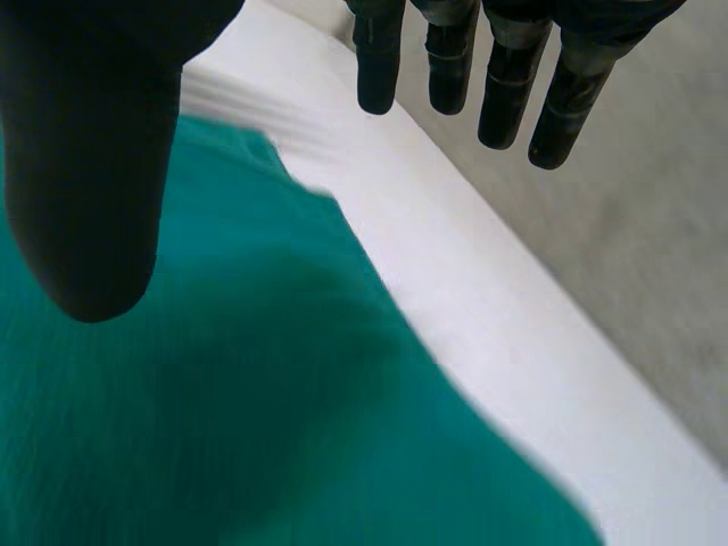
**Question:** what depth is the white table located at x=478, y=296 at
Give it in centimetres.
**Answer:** 42.5cm

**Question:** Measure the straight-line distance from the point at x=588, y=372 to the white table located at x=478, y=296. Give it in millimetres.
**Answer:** 146mm

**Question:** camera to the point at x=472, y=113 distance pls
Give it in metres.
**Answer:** 0.674m

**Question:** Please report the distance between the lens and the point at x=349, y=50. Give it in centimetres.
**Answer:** 83.0cm

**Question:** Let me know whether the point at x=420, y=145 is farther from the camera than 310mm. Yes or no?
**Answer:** yes

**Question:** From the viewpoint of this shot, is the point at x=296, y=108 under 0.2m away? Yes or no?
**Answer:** no

